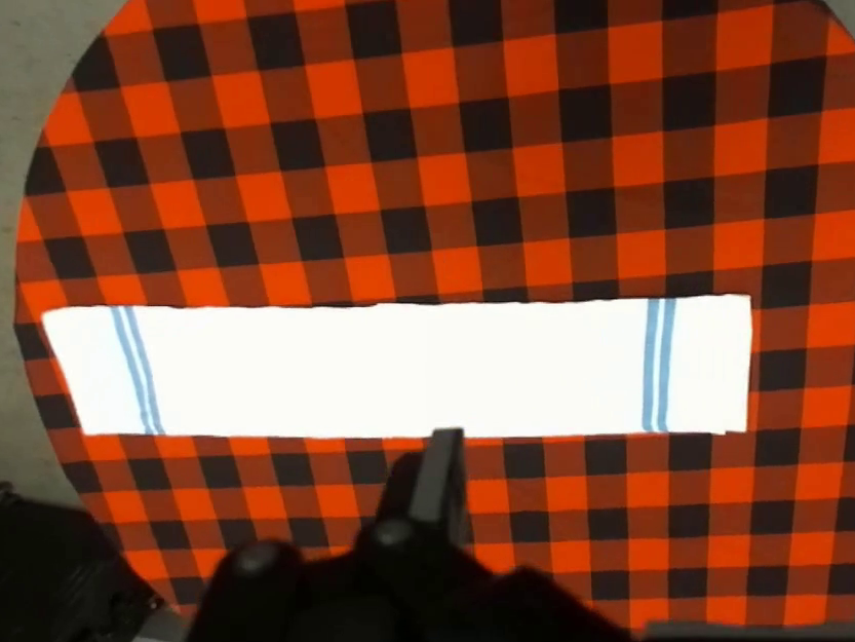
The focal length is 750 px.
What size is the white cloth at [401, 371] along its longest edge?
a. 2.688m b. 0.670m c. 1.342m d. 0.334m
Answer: b
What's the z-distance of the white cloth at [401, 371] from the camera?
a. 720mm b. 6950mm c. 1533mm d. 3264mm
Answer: a
